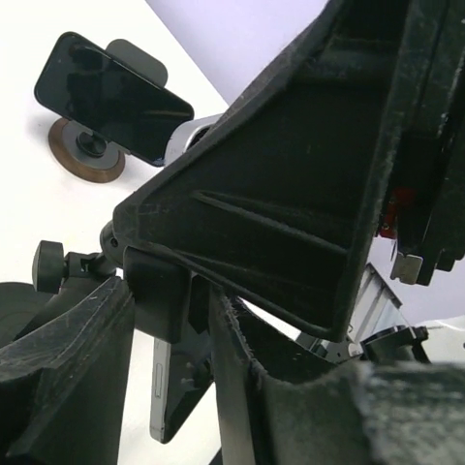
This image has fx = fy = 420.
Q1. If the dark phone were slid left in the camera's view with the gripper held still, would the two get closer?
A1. no

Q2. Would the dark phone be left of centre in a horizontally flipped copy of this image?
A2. no

